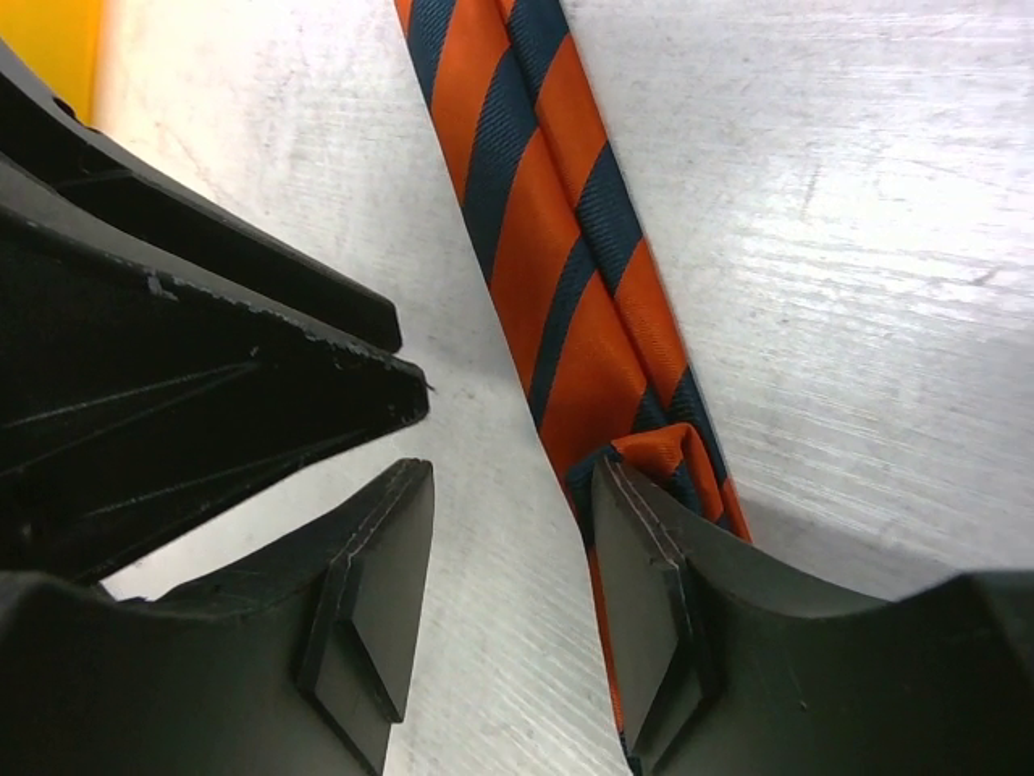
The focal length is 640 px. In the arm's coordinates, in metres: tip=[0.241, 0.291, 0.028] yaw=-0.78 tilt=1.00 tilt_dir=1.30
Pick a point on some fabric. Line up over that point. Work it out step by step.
Fabric: pixel (566, 259)
Spot straight below the gripper: (549, 456)
Offset right in the image ≈ 0.009 m
Offset up in the image ≈ 0.049 m
Image right, in the arm's axes = (cos(yaw), sin(yaw)) = (cos(-0.78), sin(-0.78)) = (0.711, -0.703)
Image up, in the arm's axes = (-sin(yaw), cos(yaw)) = (0.703, 0.711)
Move = offset right × image right + offset up × image up = 0.009 × (0.711, -0.703) + 0.049 × (0.703, 0.711) = (0.041, 0.029) m
Target = tip + move = (0.241, 0.291) + (0.041, 0.029) = (0.282, 0.320) m
Distance to move = √(0.041² + 0.029²) = 0.050 m
Lined up before the move (within 0.02 m)? 0.050 ≥ 0.02, so no
